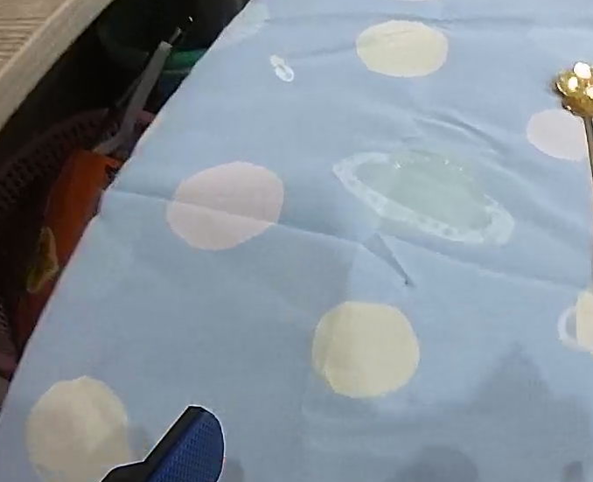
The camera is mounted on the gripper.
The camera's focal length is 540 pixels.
**Point (34, 389) from point (262, 284), distance? (Unit: millimetres)**
100 mm

**Which one's nearer, point (523, 459) or point (151, 247)?**
point (523, 459)

**How far is point (576, 265) from me, looking through this camera? (Unit: millimetres)**
172 mm

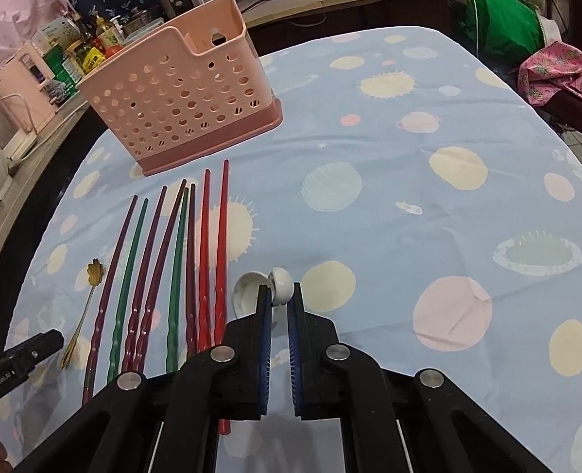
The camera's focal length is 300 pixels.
**Point (337, 457) from point (154, 148), distance? (Unit: millimetres)**
331 mm

**Which one's nearer, point (337, 457) or point (376, 0)?**
point (337, 457)

**How far is point (326, 42) from me, looking through this camera? (Unit: millimetres)**
412 mm

